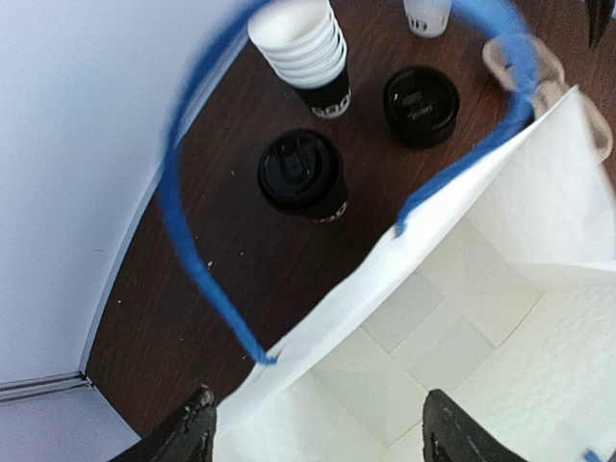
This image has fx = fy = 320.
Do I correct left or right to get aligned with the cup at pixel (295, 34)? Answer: left
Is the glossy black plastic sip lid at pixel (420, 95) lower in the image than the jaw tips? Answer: no
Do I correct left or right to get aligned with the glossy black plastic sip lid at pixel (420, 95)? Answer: right
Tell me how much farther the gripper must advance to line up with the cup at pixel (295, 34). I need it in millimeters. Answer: about 275 mm
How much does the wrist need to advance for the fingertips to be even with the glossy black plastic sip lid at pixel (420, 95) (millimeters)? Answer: about 326 mm
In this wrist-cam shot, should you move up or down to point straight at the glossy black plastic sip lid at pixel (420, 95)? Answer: up
